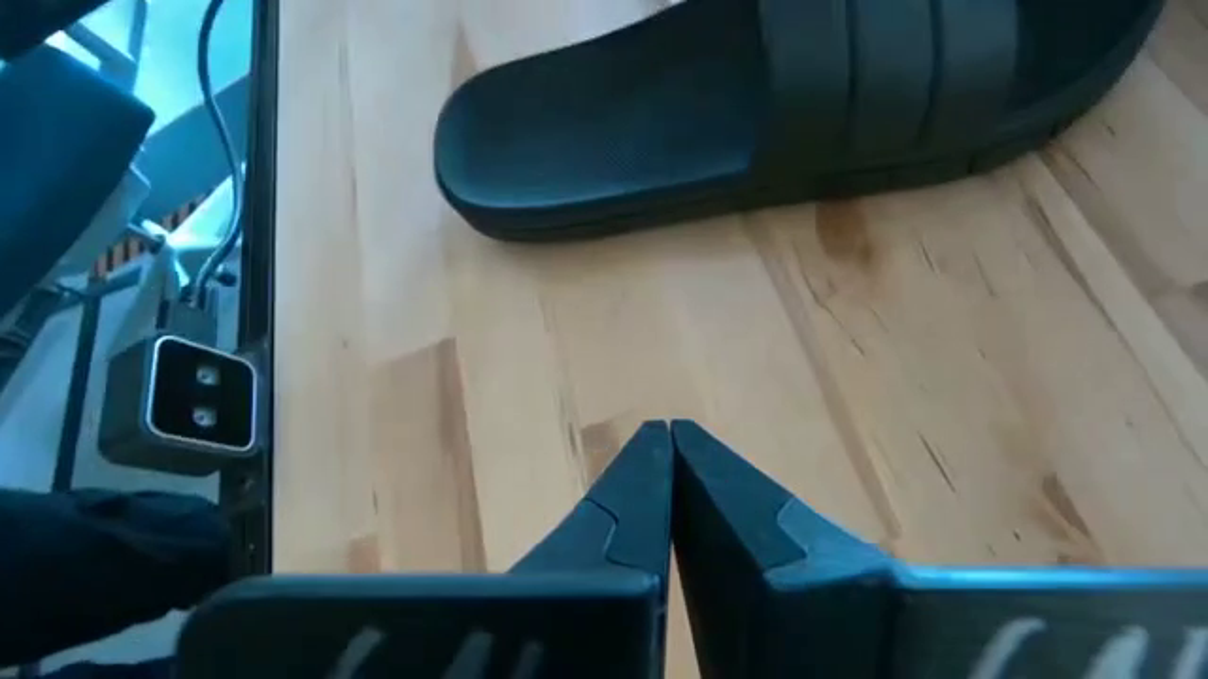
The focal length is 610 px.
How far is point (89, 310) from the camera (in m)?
1.77
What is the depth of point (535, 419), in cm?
22.6
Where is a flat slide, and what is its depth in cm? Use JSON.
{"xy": [793, 95], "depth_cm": 17.8}
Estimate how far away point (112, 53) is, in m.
1.27
